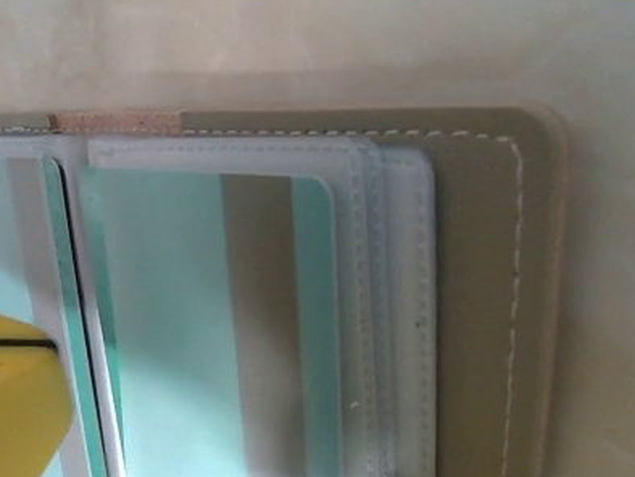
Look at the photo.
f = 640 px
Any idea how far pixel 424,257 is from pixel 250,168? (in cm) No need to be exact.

3 cm

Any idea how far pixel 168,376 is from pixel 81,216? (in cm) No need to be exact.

4 cm

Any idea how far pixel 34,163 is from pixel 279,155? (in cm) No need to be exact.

7 cm

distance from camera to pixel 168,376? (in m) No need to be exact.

0.11 m

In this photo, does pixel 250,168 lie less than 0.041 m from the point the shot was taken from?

no

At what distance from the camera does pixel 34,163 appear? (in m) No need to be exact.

0.12 m

